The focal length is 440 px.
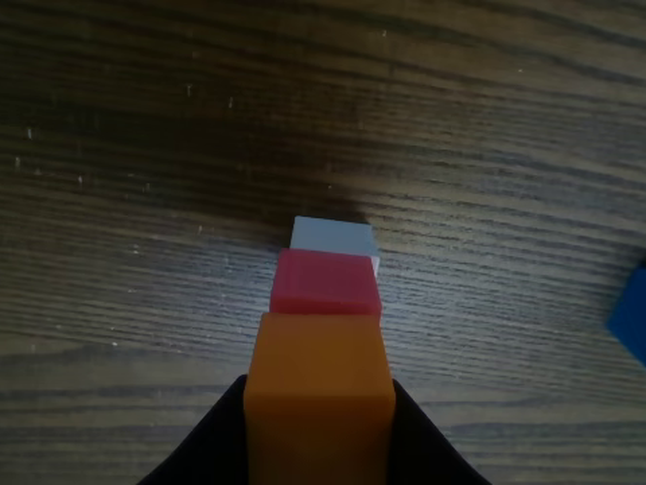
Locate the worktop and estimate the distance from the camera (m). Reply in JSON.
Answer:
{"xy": [93, 202], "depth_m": 0.145}

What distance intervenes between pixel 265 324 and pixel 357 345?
20 mm

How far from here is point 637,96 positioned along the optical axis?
0.133m

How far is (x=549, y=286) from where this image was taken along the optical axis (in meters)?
0.157

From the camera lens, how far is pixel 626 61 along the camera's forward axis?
129mm

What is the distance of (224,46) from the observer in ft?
0.416

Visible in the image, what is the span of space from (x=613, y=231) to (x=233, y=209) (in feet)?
0.421

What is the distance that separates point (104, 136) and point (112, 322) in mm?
70

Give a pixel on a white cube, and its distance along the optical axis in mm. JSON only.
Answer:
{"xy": [333, 236], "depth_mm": 136}

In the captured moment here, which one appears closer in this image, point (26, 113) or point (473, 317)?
point (26, 113)

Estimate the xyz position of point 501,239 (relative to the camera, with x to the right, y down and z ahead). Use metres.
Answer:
(0.061, -0.001, 0.150)

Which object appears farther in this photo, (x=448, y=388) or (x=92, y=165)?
(x=448, y=388)

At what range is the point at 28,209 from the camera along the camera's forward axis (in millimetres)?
145

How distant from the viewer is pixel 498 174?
0.141 m

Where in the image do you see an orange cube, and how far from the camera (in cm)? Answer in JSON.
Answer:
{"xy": [320, 377], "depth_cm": 8.0}

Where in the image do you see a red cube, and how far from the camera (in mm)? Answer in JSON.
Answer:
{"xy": [327, 282], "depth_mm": 106}

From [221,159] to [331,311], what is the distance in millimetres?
67

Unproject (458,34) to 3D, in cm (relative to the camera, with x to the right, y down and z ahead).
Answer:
(3.9, -6.0, 12.6)

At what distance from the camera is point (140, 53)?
127 millimetres

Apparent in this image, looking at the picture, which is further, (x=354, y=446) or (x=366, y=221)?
(x=366, y=221)

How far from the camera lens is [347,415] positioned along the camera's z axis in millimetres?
77
